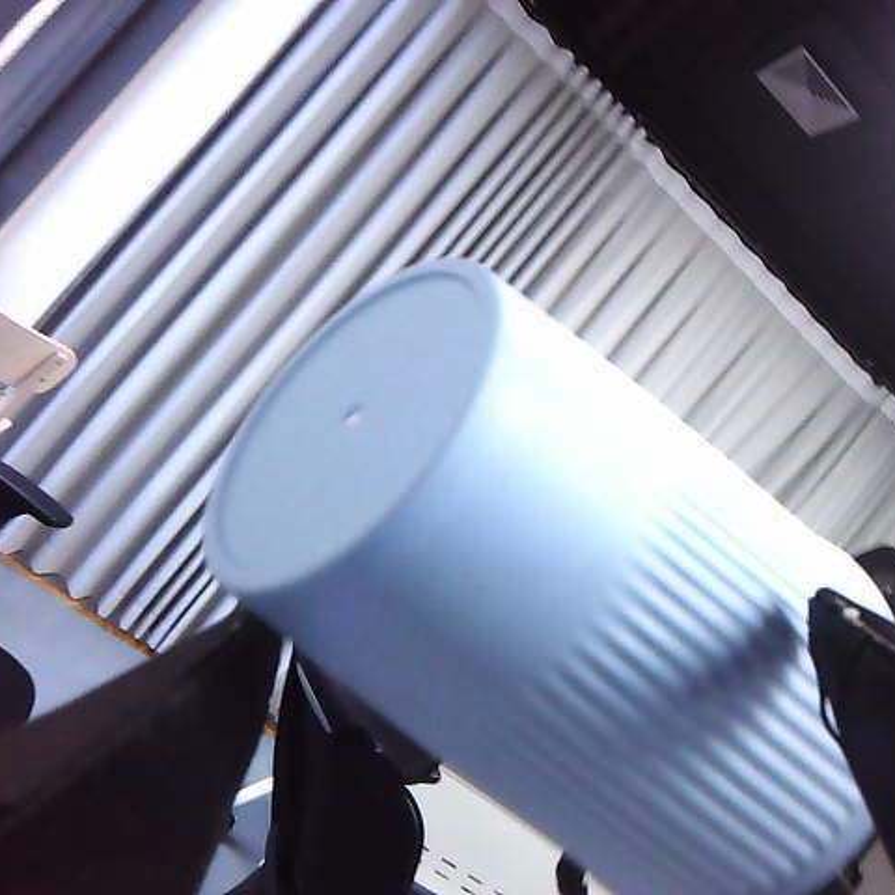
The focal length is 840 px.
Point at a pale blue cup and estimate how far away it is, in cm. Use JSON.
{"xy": [496, 560], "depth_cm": 11.9}
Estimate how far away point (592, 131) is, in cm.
333.1
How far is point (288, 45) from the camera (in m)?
2.96
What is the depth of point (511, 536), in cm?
11.9
